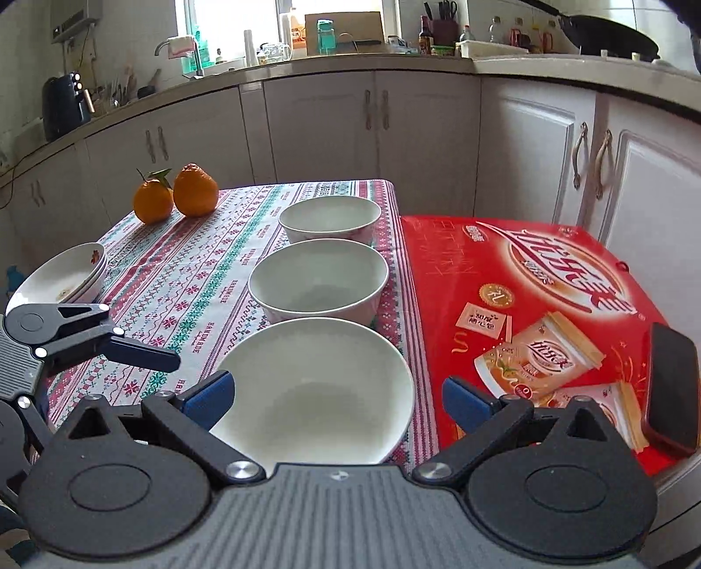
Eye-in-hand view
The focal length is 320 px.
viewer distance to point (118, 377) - 24.1 cm
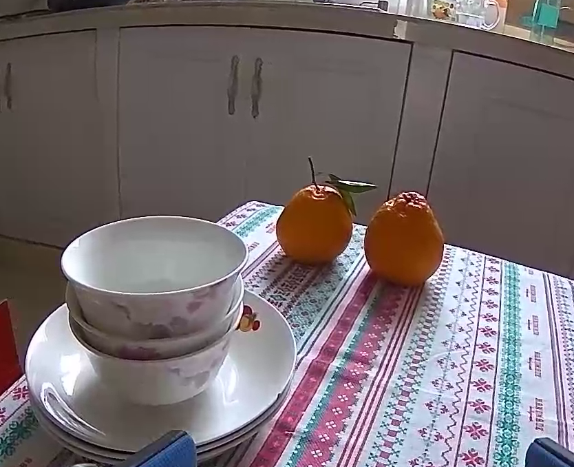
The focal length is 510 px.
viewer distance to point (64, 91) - 135.9 cm
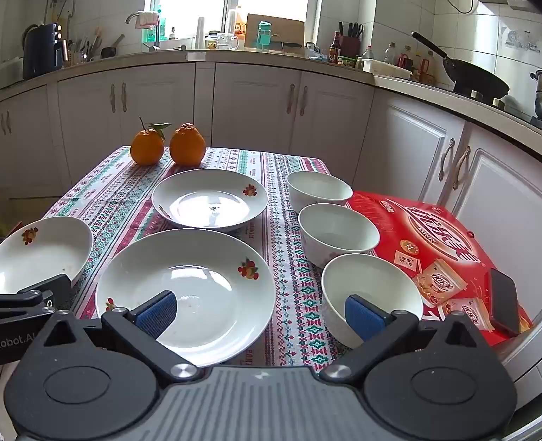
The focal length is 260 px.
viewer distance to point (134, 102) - 101.6 cm
